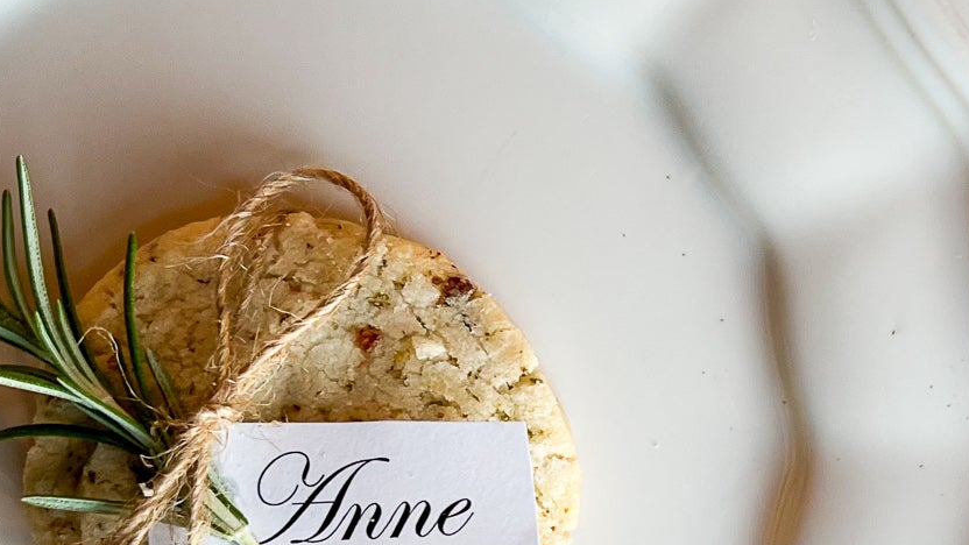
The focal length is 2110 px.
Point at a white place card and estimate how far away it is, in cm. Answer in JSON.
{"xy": [368, 510], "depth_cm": 27.2}
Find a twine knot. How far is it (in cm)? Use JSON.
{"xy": [209, 426], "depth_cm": 26.4}
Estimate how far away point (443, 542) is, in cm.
27.2
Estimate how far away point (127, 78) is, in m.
0.289
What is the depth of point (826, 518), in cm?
28.9
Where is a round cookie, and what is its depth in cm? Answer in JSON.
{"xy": [325, 381], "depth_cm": 28.2}
